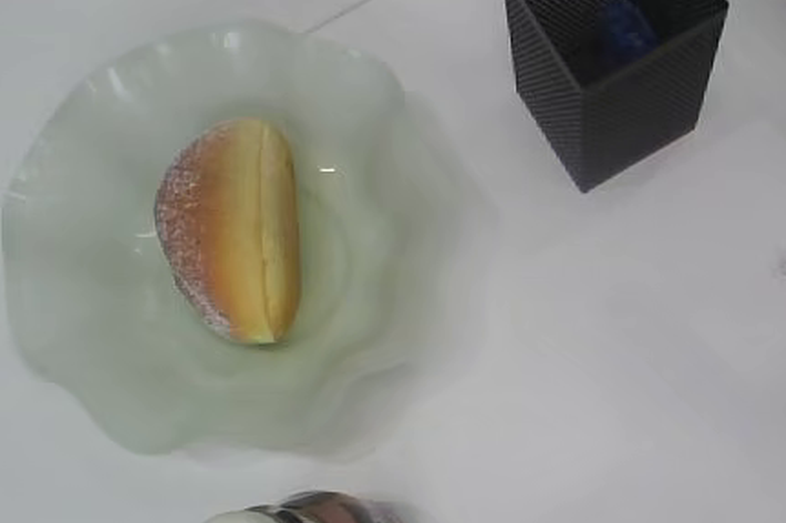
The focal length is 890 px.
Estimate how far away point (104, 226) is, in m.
0.462
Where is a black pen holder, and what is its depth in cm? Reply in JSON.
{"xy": [608, 106], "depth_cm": 38.8}
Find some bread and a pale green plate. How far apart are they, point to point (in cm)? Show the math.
Bread: at (227, 206), depth ≈ 41.9 cm
Pale green plate: at (103, 321), depth ≈ 45.1 cm
Offset in the image plane ≈ 8.8 cm
Depth offset = 45.1 − 41.9 = 3.2 cm
Total distance = √(offset in the image plane² + depth offset²) = √(8.8² + 3.2²) = 9.4 cm
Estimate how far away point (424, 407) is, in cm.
45.7
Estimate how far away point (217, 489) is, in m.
0.456
